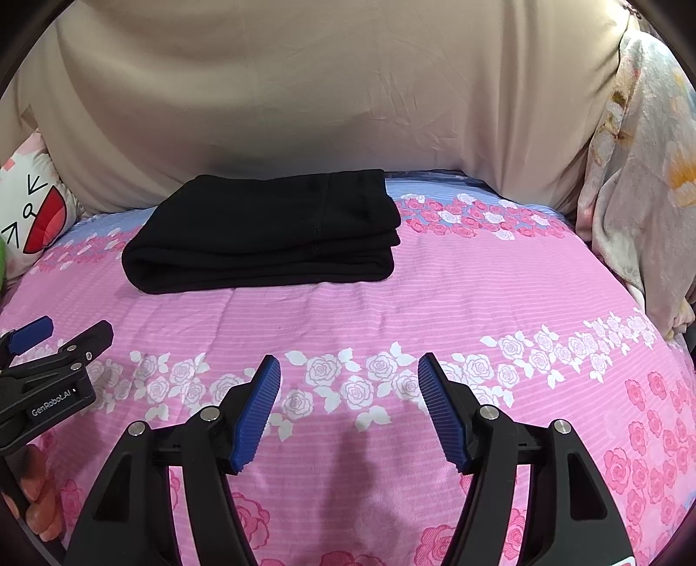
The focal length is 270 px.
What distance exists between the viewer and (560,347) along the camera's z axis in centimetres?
19.0

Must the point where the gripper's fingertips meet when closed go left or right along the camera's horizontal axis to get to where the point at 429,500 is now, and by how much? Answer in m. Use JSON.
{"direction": "right", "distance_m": 0.043}

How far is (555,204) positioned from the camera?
0.44 meters

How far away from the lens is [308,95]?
30.4cm

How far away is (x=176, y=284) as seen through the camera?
22.3cm

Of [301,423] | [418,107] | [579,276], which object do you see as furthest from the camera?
[418,107]

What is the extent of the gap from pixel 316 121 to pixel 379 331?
0.33 meters

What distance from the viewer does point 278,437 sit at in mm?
137

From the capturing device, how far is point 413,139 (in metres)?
0.41

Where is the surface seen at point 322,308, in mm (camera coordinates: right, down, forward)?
(-22, 11, 227)

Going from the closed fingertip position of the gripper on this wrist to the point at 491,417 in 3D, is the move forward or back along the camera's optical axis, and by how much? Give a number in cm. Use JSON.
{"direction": "back", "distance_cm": 6.0}

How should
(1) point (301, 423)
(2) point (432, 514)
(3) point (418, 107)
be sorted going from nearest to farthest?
(2) point (432, 514), (1) point (301, 423), (3) point (418, 107)

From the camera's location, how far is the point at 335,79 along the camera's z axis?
0.29m

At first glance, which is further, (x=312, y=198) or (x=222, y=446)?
(x=312, y=198)

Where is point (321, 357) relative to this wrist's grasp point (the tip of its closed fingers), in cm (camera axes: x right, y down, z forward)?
(-2.1, 0.7, 5.7)

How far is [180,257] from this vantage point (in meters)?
0.21

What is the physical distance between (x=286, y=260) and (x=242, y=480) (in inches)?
7.07

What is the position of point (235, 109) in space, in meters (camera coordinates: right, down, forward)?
(-0.165, -0.269, 0.293)

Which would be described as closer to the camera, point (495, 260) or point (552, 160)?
point (495, 260)

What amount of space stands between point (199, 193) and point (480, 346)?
1.167 feet

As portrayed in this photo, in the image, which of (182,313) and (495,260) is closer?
(182,313)

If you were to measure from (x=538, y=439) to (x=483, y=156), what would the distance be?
51.2 cm

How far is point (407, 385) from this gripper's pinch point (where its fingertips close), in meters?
0.06

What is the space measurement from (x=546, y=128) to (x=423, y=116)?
246 mm

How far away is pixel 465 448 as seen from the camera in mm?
63

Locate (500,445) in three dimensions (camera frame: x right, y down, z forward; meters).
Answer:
(0.042, 0.042, 0.057)

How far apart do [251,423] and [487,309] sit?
0.23 meters
